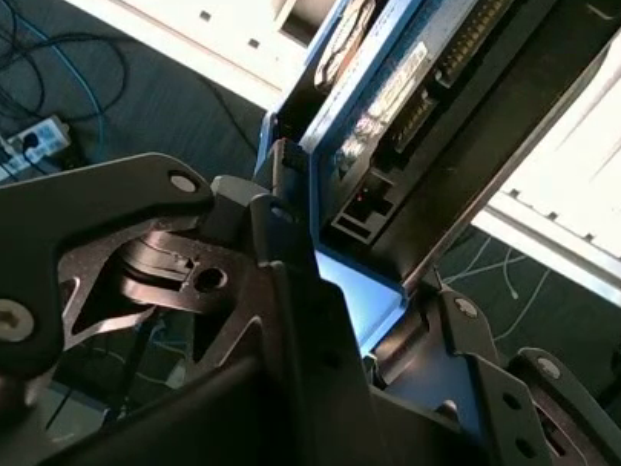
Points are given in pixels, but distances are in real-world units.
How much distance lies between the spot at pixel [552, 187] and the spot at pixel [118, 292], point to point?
45.6 cm

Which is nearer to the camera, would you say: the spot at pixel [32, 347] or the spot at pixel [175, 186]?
the spot at pixel [32, 347]

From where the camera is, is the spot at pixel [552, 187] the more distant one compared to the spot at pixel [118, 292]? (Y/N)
Y

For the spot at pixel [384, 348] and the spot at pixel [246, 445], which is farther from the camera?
the spot at pixel [384, 348]

